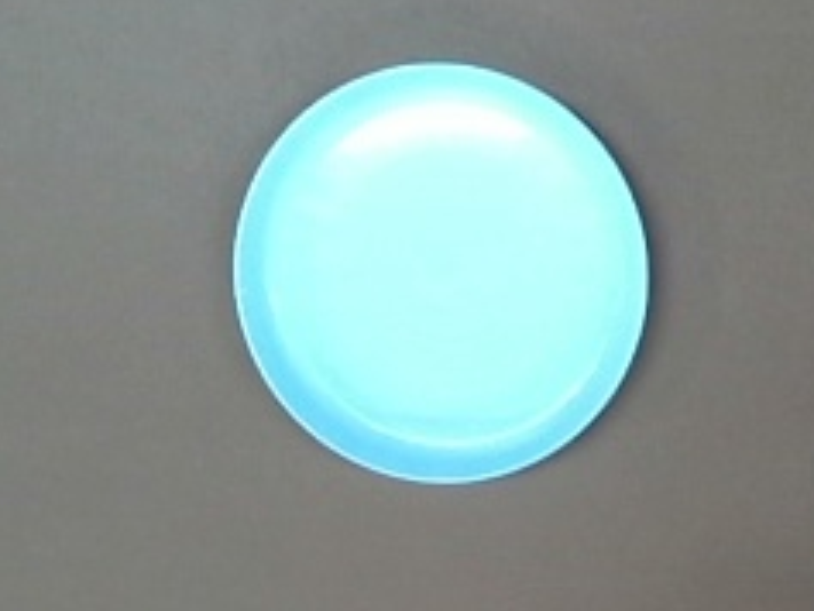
the blue plate measured width (centimetres):
18.6
depth reading for the blue plate (centimetres):
59.9
